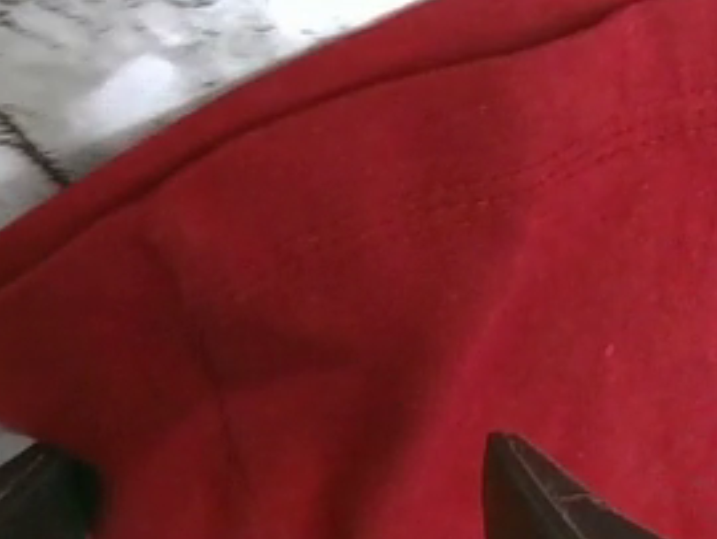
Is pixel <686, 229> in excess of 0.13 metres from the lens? Yes
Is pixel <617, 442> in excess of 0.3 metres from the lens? No
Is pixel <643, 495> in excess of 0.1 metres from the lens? Yes
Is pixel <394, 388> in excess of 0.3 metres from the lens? No
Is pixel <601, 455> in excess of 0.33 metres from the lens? No
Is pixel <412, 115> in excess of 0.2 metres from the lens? No
